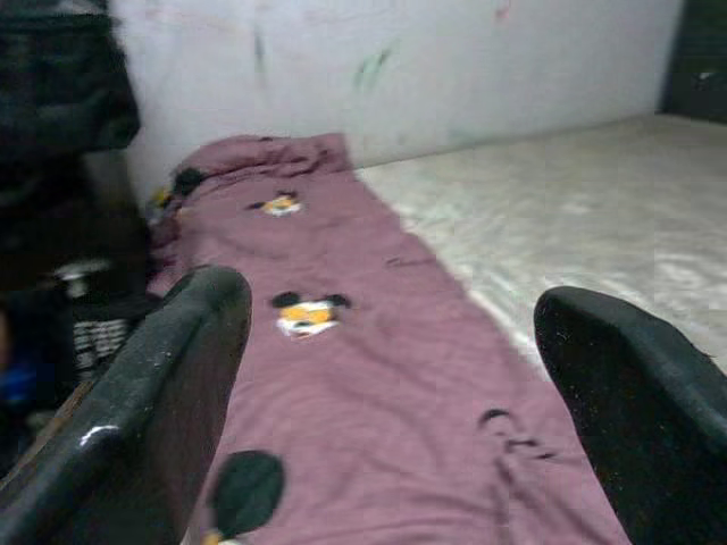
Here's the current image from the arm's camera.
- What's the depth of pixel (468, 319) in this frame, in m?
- Roughly 0.692 m.
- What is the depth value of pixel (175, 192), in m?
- Roughly 1.202 m.
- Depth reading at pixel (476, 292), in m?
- Roughly 0.803 m.
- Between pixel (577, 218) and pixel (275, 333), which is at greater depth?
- Pixel (577, 218).
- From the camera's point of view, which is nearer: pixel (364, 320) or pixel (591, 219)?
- Pixel (364, 320).
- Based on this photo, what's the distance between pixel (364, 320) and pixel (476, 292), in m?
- Roughly 0.217 m.
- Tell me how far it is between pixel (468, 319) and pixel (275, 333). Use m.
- Roughly 0.297 m.
